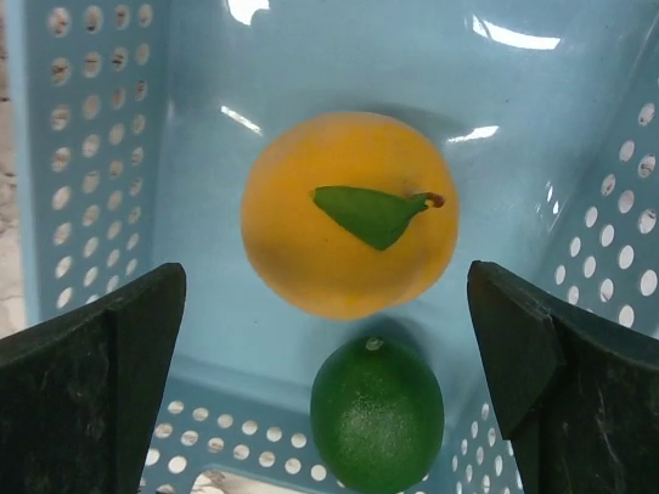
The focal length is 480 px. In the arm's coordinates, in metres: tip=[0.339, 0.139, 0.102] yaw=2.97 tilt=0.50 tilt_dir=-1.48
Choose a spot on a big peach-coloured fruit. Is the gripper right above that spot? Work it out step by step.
Big peach-coloured fruit: at (309, 258)
Spot straight below the gripper: (326, 267)
Offset right in the picture ≈ -0.006 m
Offset up in the picture ≈ 0.003 m
Picture right, in the arm's axes = (cos(yaw), sin(yaw)) = (cos(2.97), sin(2.97)) = (-0.985, 0.171)
Picture up, in the arm's axes = (-sin(yaw), cos(yaw)) = (-0.171, -0.985)
Move = offset right × picture right + offset up × picture up = -0.006 × (-0.985, 0.171) + 0.003 × (-0.171, -0.985) = (0.005, -0.004) m
Goal = tip + move = (0.339, 0.139) + (0.005, -0.004) = (0.344, 0.135) m
Distance to move = √(0.005² + (-0.004)²) = 0.006 m
Lined up (within 0.02 m)? 0.006 < 0.02, so yes
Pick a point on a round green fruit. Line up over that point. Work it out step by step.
Round green fruit: at (376, 400)
Spot straight below the gripper: (326, 267)
Offset right in the picture ≈ 0.016 m
Offset up in the picture ≈ -0.090 m
Picture right, in the arm's axes = (cos(yaw), sin(yaw)) = (cos(2.97), sin(2.97)) = (-0.985, 0.171)
Picture up, in the arm's axes = (-sin(yaw), cos(yaw)) = (-0.171, -0.985)
Move = offset right × picture right + offset up × picture up = 0.016 × (-0.985, 0.171) + (-0.090) × (-0.171, -0.985) = (0.000, 0.091) m
Goal = tip + move = (0.339, 0.139) + (0.000, 0.091) = (0.339, 0.230) m
Distance to move = √(0.000² + 0.091²) = 0.091 m
Lined up before the move (within 0.02 m)? 0.091 ≥ 0.02, so no
